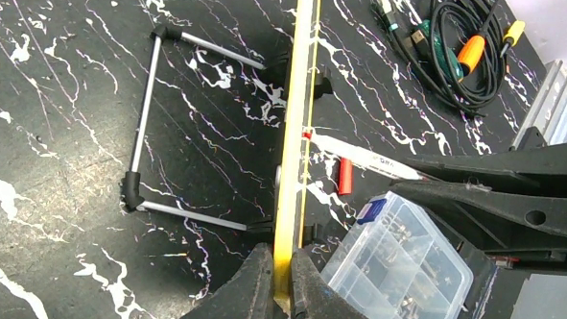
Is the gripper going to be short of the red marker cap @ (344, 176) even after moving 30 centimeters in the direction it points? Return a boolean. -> false
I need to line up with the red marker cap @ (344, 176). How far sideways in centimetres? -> right 5.9 centimeters
